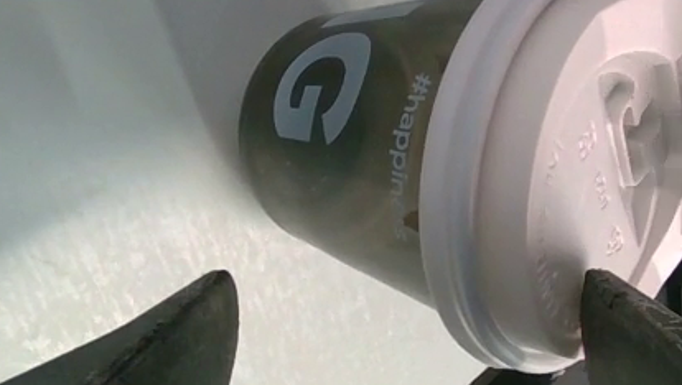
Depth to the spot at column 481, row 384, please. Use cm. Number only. 29.9
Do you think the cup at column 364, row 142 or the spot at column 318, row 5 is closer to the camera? cup at column 364, row 142
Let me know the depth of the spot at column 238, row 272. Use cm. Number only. 20.9
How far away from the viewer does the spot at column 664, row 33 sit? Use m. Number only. 0.137
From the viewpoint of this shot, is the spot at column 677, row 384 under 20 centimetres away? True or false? true
